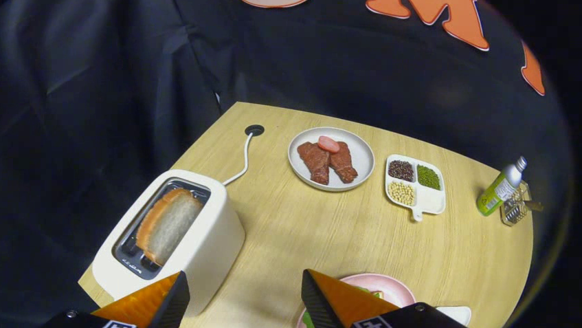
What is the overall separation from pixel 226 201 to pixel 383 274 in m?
0.313

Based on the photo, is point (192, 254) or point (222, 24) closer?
point (192, 254)

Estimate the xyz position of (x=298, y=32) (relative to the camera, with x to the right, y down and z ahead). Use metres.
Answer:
(0.050, -0.483, 0.610)

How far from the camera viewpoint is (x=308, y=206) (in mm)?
451

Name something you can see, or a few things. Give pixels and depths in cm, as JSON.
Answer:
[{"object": "pink slice", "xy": [328, 144], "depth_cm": 53.7}]

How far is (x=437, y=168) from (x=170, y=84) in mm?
957

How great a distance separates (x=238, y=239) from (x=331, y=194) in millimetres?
225

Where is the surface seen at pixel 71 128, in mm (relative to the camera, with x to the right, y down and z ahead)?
(-675, -156, 453)

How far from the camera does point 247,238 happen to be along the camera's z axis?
394 mm

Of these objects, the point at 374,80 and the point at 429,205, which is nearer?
the point at 429,205

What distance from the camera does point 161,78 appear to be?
2.387 feet

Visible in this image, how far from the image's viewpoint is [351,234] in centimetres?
40.3

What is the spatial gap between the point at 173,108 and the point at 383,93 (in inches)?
30.80

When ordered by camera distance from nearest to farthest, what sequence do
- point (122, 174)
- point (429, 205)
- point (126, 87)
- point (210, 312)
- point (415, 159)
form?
1. point (210, 312)
2. point (429, 205)
3. point (415, 159)
4. point (126, 87)
5. point (122, 174)

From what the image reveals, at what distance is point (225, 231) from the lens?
27.8 centimetres

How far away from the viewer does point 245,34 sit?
0.702 metres

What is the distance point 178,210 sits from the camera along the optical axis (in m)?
0.212

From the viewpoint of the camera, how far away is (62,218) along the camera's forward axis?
42.8 centimetres
